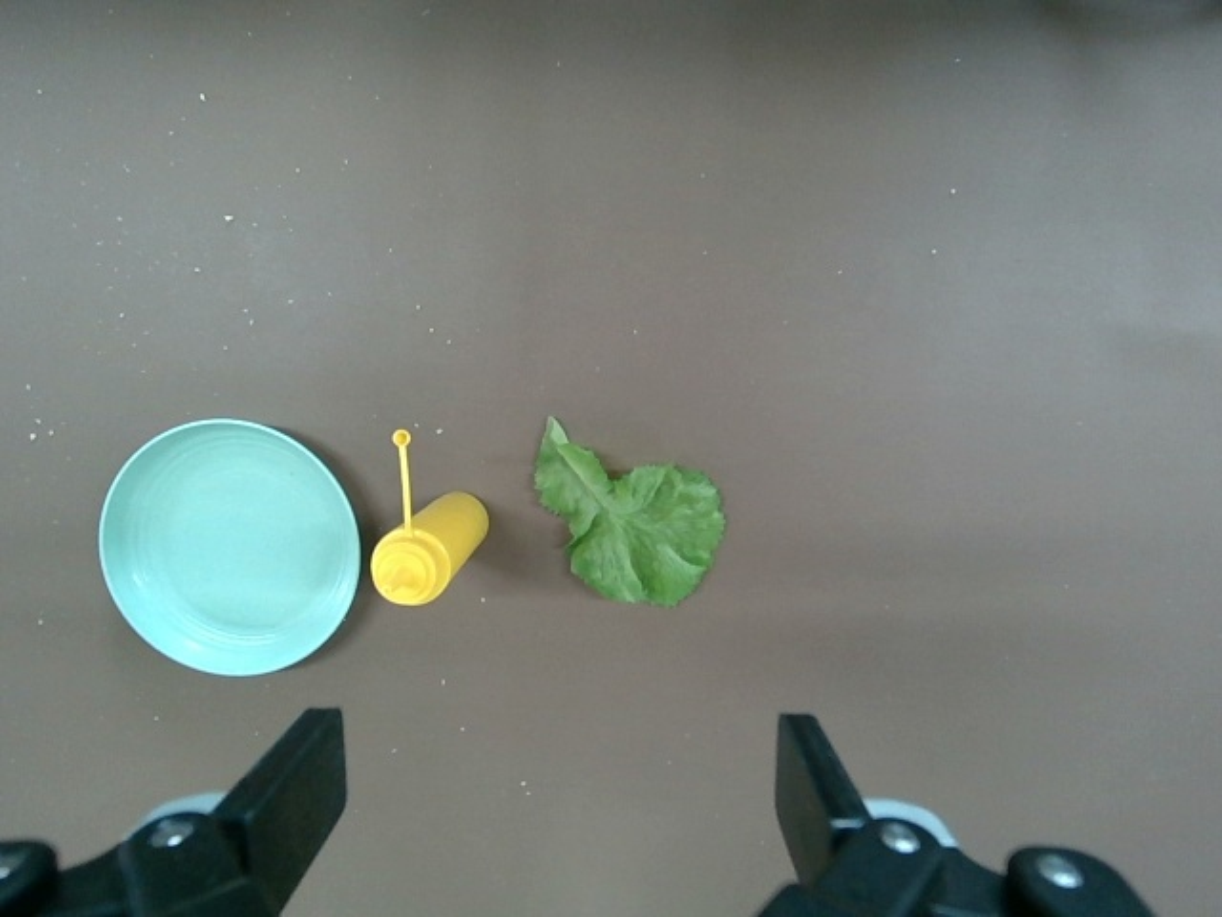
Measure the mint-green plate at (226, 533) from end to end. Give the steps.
Actual span ≈ 19.6 cm
Endpoints: (103, 505), (353, 588)
Span in the image = sqrt((353 - 103)^2 + (588 - 505)^2) = 263 px
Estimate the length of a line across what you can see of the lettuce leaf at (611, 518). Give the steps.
Actual span ≈ 14.5 cm
Endpoints: (538, 491), (713, 557)
Span in the image = sqrt((713 - 538)^2 + (557 - 491)^2) = 187 px
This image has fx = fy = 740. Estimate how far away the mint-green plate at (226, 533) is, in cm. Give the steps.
Distance = focal length * actual span / span in the image = 740 * 19.6 / 263 = 55.1 cm
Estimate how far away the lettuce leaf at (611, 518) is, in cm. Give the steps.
Distance = focal length * actual span / span in the image = 740 * 14.5 / 187 = 57.4 cm
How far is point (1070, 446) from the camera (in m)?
0.570
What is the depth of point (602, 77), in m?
0.540
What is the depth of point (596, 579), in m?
0.564
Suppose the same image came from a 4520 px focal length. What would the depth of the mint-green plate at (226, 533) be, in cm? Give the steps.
Distance = focal length * actual span / span in the image = 4520 * 19.6 / 263 = 336.9 cm
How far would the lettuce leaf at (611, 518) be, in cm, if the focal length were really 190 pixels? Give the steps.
Distance = focal length * actual span / span in the image = 190 * 14.5 / 187 = 14.7 cm
